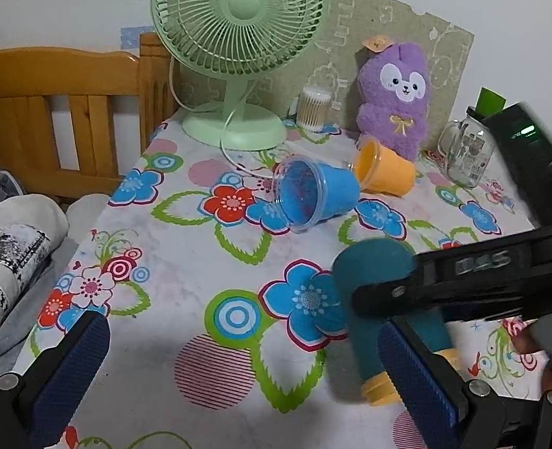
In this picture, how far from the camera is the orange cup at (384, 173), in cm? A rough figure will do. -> 41 centimetres
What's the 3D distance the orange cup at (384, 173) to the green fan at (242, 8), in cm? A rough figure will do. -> 27 centimetres
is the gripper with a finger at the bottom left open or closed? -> it's open
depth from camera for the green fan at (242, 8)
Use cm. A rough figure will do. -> 30 centimetres
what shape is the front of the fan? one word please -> round
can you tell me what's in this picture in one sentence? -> a table with a flowery tablecloth holds a light green fan, a purple stuffed toy, blue and orange cups lying on their sides, and a teal container near some black robot parts.
